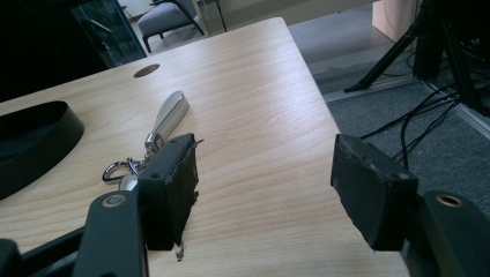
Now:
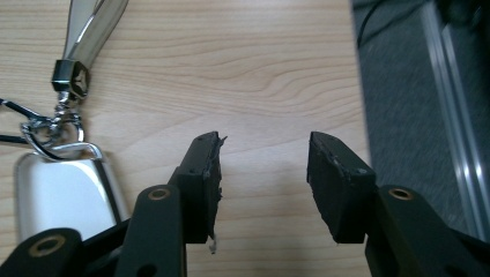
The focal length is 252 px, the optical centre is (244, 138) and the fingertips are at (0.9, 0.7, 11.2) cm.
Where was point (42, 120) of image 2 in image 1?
[136, 165]
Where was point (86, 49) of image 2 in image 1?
[164, 128]
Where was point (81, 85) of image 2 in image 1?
[159, 145]
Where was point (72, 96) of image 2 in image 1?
[154, 150]
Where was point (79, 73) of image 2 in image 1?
[158, 139]
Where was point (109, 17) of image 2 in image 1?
[178, 115]
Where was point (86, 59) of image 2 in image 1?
[163, 134]
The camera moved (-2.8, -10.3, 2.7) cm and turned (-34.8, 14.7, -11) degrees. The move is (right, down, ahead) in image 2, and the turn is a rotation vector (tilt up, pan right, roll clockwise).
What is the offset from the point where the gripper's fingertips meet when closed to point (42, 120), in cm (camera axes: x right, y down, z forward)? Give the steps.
Same point in image 1: (136, 165)
Lens distortion: small
With the camera's turn undone = (136, 165) rotated by (34.8, -14.7, 11) degrees = (30, -51)
Parallax in y = -51 - 120 = -171 px
Pixels from centre = -51 - 138 = -189 px
Depth = (focal length * move down - pixels from centre * move ahead) / parallax = (252 * (-10.3) - (-189) * 2.7) / (-171) = (-2595.6 - (-510.3)) / (-171) = -2085.3 / (-171) = 12.2 cm
Right of the camera = (x - centre x) * depth / focal length = (42 - 244) * 12.2 / 252 = -9.8 cm
Down from the camera = (y - centre y) * depth / focal length = (120 - 138) * 12.2 / 252 = -0.9 cm
Offset = (right, down, depth) - fingertips = (-9.8, -0.9, 12.2) - (0.9, 0.7, 11.2) = (-10.7, -1.6, 1.0) cm
Between the fingers? no
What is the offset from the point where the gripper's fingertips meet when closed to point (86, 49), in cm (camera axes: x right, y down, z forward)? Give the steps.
Same point in image 1: (164, 128)
Lens distortion: small
With the camera's turn undone = (164, 128) rotated by (34.8, -14.7, 11) degrees = (68, -104)
Parallax in y = -104 - 49 = -153 px
Pixels from centre = -104 - 138 = -242 px
Depth = (focal length * move down - pixels from centre * move ahead) / parallax = (252 * (-10.3) - (-242) * 2.7) / (-153) = (-2595.6 - (-653.4)) / (-153) = -1942.2 / (-153) = 12.7 cm
Right of the camera = (x - centre x) * depth / focal length = (86 - 244) * 12.7 / 252 = -8.0 cm
Down from the camera = (y - centre y) * depth / focal length = (49 - 138) * 12.7 / 252 = -4.5 cm
Offset = (right, down, depth) - fingertips = (-8.0, -4.5, 12.7) - (0.9, 0.7, 11.2) = (-8.9, -5.2, 1.5) cm
Between the fingers? no
